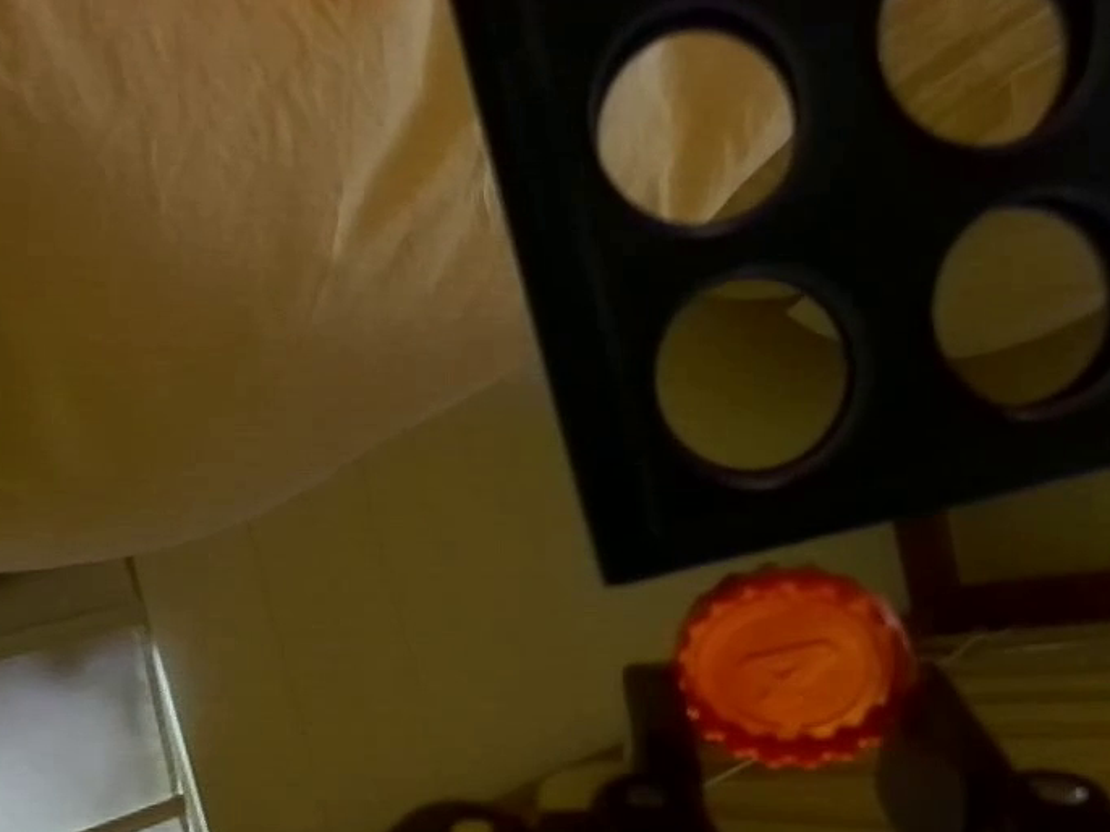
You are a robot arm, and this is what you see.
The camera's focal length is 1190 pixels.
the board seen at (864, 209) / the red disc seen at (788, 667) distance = 58 millimeters
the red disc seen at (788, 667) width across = 32 millimeters
